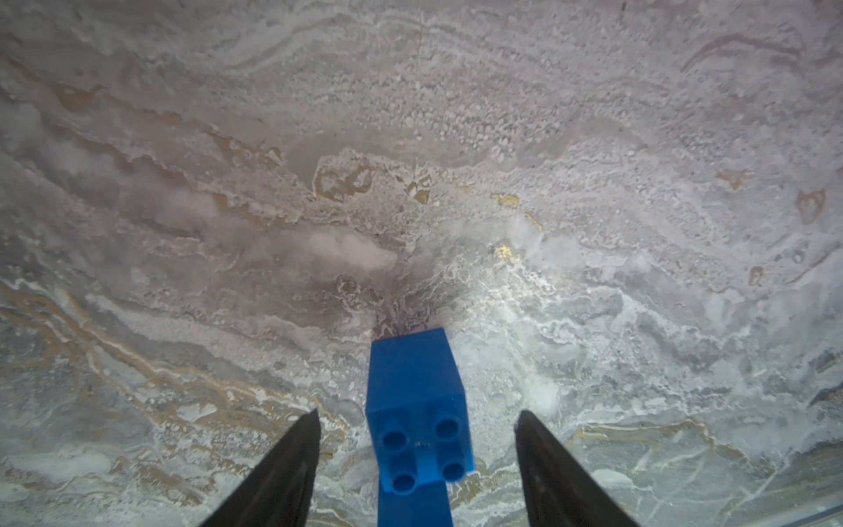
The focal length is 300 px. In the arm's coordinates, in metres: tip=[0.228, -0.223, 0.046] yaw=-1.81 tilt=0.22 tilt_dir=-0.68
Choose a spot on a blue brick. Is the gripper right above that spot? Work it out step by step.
Blue brick: at (412, 379)
Going straight down, the gripper lands at: (415, 429)
Offset right in the image ≈ 0.000 m
Offset up in the image ≈ 0.010 m
Image right, in the arm's axes = (cos(yaw), sin(yaw)) = (cos(-1.81), sin(-1.81)) = (-0.237, -0.972)
Image up, in the arm's axes = (-sin(yaw), cos(yaw)) = (0.972, -0.237)
Move = offset right * image right + offset up * image up = 0.000 * (-0.237, -0.972) + 0.010 * (0.972, -0.237) = (0.010, -0.002) m
Goal = tip + move = (0.228, -0.223) + (0.010, -0.002) = (0.238, -0.225) m
Distance to move = sqrt(0.010^2 + (-0.002)^2) = 0.010 m
Lined up (within 0.02 m)? 0.010 < 0.02, so yes
